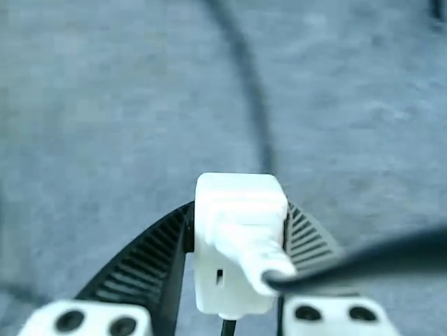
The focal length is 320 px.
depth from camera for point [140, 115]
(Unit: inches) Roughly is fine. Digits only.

6

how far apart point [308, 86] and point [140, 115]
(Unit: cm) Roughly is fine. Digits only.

8

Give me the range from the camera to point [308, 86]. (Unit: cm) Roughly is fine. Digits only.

14

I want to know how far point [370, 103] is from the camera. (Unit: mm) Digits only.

138

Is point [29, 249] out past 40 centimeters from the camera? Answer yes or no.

No

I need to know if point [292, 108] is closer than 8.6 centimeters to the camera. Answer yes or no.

No

